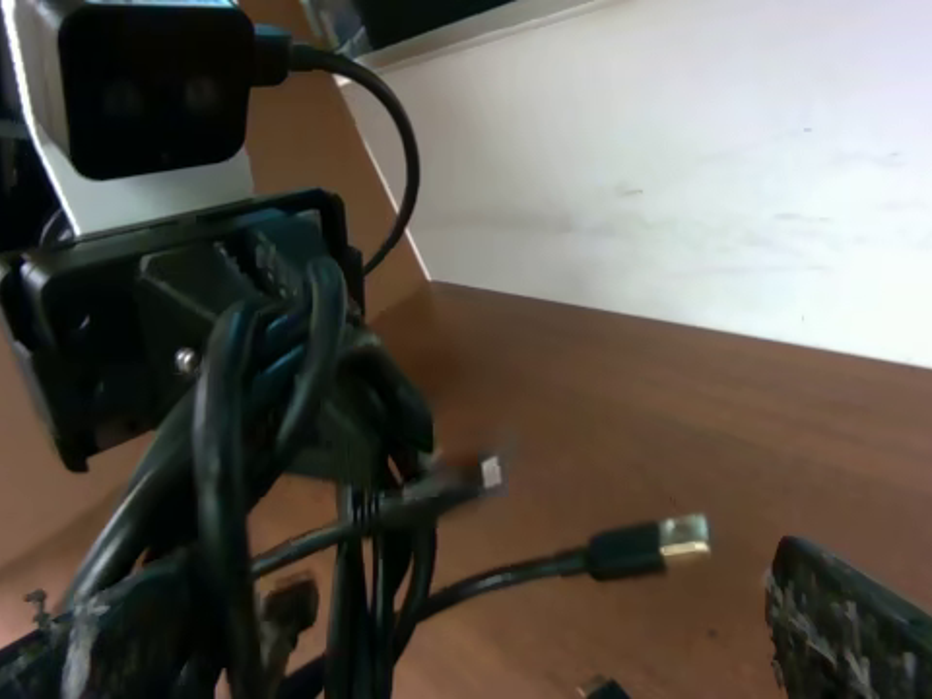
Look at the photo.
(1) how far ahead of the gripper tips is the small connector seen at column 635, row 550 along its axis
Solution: 5 cm in the pointing direction.
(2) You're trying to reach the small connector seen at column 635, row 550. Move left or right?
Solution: Right, judging by the image.
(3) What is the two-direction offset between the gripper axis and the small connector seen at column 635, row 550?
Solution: Go 3 cm right and 4 cm down.
